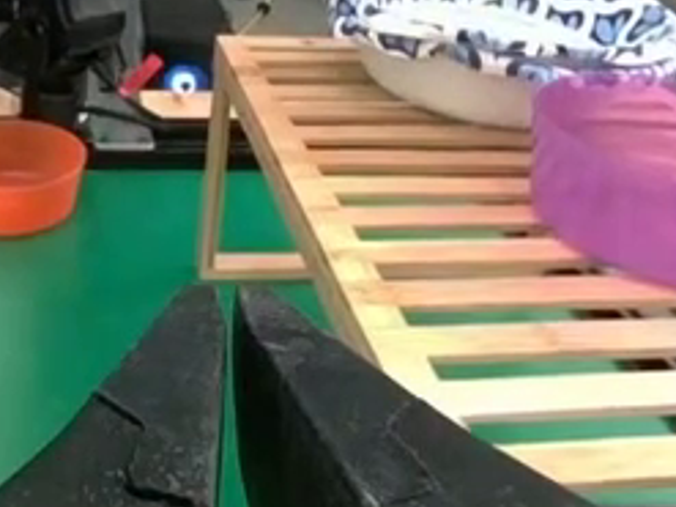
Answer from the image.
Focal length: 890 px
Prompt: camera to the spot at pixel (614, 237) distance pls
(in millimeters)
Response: ~352 mm

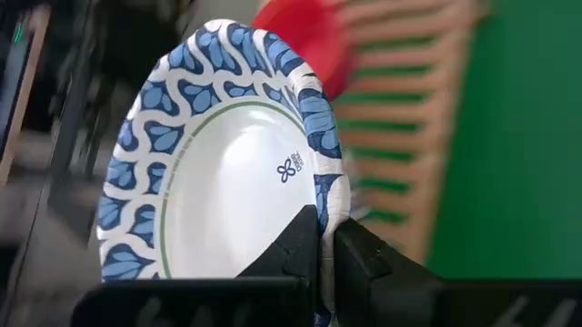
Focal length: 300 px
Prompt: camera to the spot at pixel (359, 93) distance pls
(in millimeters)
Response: ~294 mm

